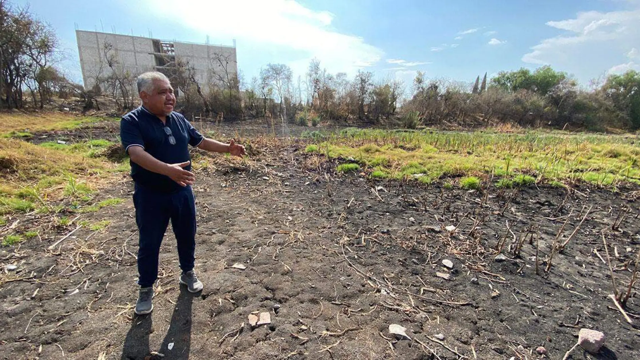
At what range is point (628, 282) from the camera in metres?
2.61

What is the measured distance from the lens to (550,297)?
7.70ft

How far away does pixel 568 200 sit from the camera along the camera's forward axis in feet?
14.9

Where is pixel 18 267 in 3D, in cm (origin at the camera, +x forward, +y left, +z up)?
(260, 284, -82)

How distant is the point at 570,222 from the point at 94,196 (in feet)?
23.2

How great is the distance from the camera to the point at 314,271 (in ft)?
8.86

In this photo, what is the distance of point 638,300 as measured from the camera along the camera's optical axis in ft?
7.61

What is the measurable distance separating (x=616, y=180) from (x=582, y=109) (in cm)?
3409

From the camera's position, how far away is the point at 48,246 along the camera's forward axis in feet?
9.76

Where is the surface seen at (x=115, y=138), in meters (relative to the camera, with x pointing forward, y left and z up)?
(9.41, 6.96, 1.40)

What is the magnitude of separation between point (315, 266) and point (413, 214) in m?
1.89

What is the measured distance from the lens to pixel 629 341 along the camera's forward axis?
1909mm

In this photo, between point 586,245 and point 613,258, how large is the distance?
9.5 inches

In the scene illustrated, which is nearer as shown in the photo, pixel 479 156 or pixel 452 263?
pixel 452 263

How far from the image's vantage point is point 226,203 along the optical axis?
442cm

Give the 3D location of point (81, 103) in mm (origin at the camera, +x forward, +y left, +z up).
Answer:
(21578, 18617, 5943)

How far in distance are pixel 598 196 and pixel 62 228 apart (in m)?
7.92

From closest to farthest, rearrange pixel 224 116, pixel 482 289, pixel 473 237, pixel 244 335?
pixel 244 335, pixel 482 289, pixel 473 237, pixel 224 116

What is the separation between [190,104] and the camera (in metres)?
21.8

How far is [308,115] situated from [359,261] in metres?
18.8

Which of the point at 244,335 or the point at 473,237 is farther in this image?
the point at 473,237

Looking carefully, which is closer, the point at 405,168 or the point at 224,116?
the point at 405,168

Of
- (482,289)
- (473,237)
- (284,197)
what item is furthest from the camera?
(284,197)
